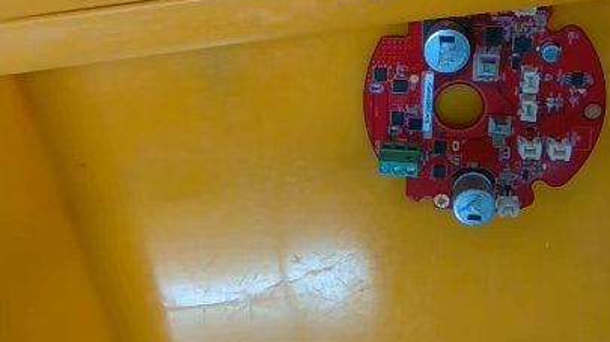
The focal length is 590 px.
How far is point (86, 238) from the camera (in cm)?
26.2
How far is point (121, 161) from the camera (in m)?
0.249
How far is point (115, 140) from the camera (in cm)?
24.5
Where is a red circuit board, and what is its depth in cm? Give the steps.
Location: (568, 109)
Edges: (367, 128), (604, 103)
Apparent size = sqrt((604 - 367)^2 + (128 - 103)^2) = 238 px
True size: about 9.1 cm
Depth = focal length * true size / apparent size = 590 * 9.1 / 238 = 22.6 cm
